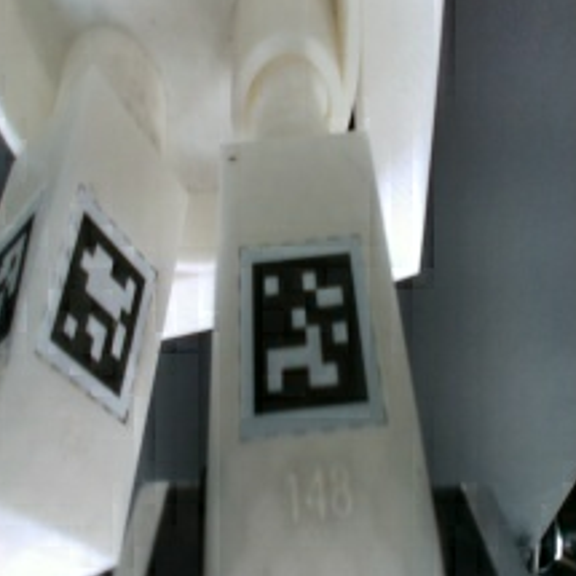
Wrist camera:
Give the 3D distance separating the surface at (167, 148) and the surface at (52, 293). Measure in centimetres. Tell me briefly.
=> That's roughly 6.4 cm.
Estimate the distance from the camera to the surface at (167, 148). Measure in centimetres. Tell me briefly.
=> It's 15.2 cm away.
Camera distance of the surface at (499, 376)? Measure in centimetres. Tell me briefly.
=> 26.1 cm.
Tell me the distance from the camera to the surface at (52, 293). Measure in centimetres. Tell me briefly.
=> About 9.6 cm from the camera.
